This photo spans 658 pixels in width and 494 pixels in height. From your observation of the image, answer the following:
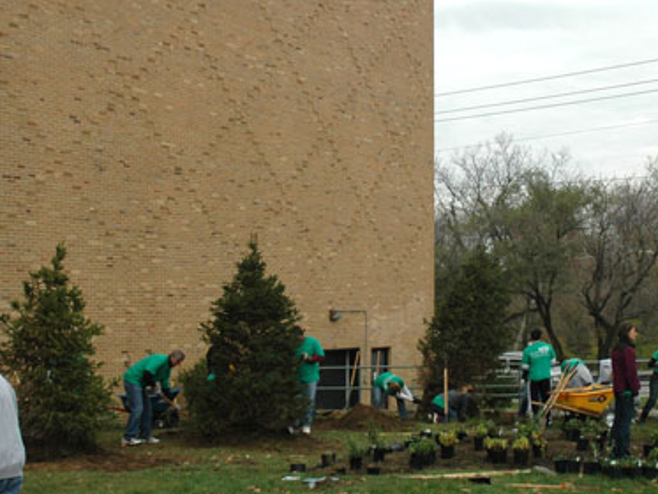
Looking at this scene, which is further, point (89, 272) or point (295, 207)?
point (295, 207)

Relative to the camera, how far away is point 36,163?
17674 millimetres

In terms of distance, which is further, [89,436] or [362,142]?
[362,142]

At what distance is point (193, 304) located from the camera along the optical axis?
20.8 m

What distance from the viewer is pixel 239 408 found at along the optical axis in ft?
50.9

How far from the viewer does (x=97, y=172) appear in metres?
18.8

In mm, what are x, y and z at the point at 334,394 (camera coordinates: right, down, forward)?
(145, 3889, 25464)

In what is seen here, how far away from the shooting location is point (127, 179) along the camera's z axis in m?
19.4

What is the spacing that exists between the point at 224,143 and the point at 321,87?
4.07 meters

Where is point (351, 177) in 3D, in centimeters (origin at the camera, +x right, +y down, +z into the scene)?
(62, -187, 2569)

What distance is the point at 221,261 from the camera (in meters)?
21.5

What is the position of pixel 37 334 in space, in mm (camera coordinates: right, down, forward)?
(-4110, 1230, 13697)

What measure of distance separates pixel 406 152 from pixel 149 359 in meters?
14.4

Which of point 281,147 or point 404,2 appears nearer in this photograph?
point 281,147

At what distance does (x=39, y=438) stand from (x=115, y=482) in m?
2.58

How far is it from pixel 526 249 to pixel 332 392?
992 inches

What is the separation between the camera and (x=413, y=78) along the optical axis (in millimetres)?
28256

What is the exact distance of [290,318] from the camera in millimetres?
16441

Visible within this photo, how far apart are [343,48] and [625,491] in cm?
1707

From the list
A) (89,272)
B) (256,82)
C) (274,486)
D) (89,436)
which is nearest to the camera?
(274,486)

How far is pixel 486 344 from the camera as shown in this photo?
2250 centimetres

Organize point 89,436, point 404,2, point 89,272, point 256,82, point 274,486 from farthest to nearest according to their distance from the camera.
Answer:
1. point 404,2
2. point 256,82
3. point 89,272
4. point 89,436
5. point 274,486

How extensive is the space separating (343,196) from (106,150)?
7.95 metres
